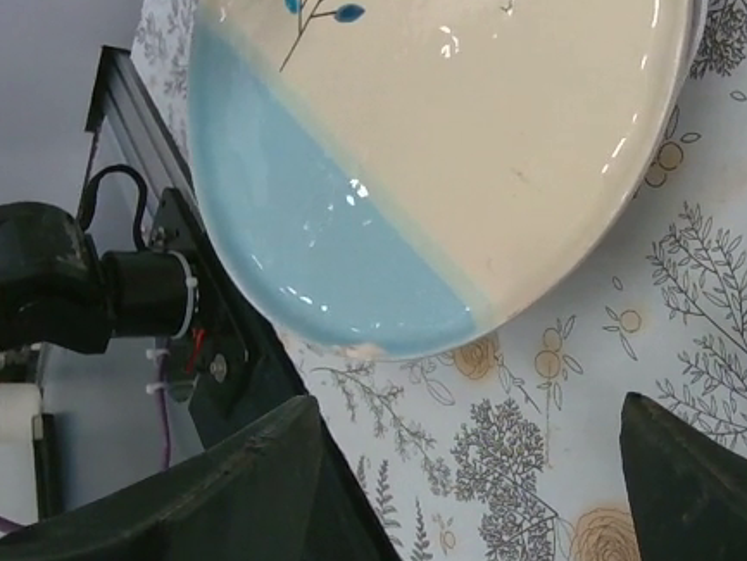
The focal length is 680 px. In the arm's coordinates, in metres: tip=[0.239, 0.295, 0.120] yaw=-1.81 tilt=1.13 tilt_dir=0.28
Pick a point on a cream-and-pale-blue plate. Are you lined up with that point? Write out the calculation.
Cream-and-pale-blue plate: at (432, 83)
Going straight down, the gripper lands at: (704, 389)
Offset right in the picture ≈ -0.061 m
Offset up in the picture ≈ 0.101 m
Picture right, in the arm's axes = (cos(yaw), sin(yaw)) = (cos(-1.81), sin(-1.81)) = (-0.237, -0.972)
Picture up, in the arm's axes = (-sin(yaw), cos(yaw)) = (0.972, -0.237)
Move = offset right · picture right + offset up · picture up = -0.061 · (-0.237, -0.972) + 0.101 · (0.972, -0.237) = (0.113, 0.035) m
New position = tip + move = (0.239, 0.295) + (0.113, 0.035) = (0.352, 0.330) m
Length of the move = √(0.113² + 0.035²) = 0.118 m
Lined up (within 0.02 m)? 0.118 ≥ 0.02, so no
